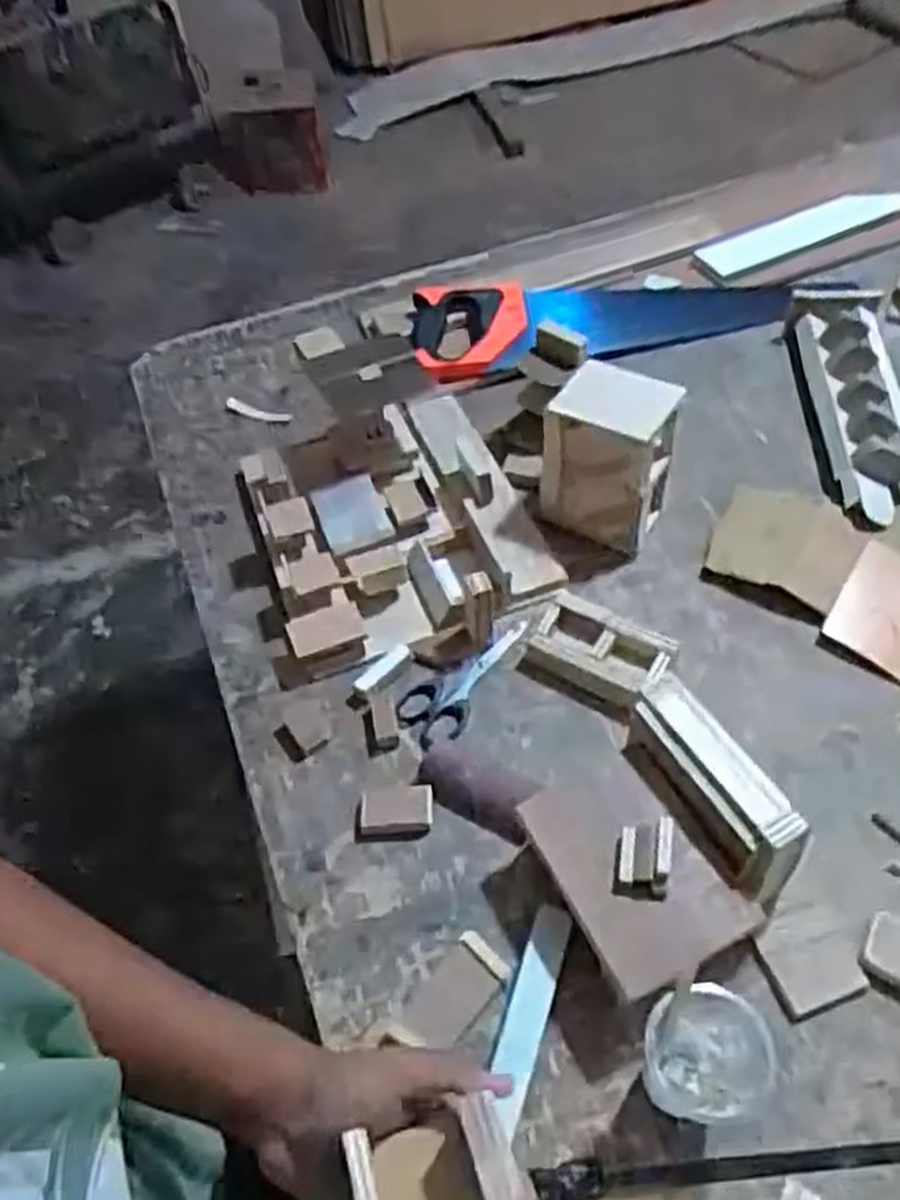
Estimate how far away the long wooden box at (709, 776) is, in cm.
63.5
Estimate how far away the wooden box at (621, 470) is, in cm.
84.2
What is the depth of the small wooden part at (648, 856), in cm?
61.4
